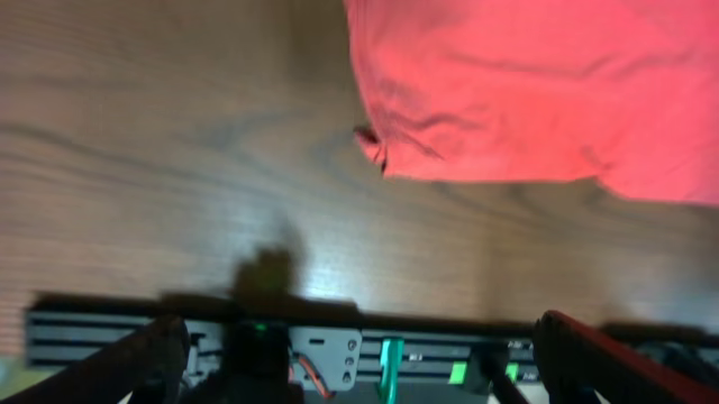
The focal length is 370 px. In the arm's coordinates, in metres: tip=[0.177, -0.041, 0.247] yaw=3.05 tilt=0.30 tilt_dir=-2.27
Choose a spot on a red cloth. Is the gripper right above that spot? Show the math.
Red cloth: pixel (555, 90)
Going straight down, the gripper lands at: (313, 181)
Offset right in the picture: about 0.241 m
Offset up in the picture: about 0.088 m
Picture right, in the arm's axes = (cos(yaw), sin(yaw)) = (cos(3.05), sin(3.05)) = (-0.996, 0.091)
Picture up, in the arm's axes = (-sin(yaw), cos(yaw)) = (-0.091, -0.996)
Move = offset right * picture right + offset up * picture up = 0.241 * (-0.996, 0.091) + 0.088 * (-0.091, -0.996) = (-0.248, -0.066) m
Goal = tip + move = (0.177, -0.041) + (-0.248, -0.066) = (-0.071, -0.107) m
Distance to move = sqrt((-0.248)^2 + (-0.066)^2) = 0.257 m
Lined up (within 0.02 m)? 0.257 >= 0.02, so no
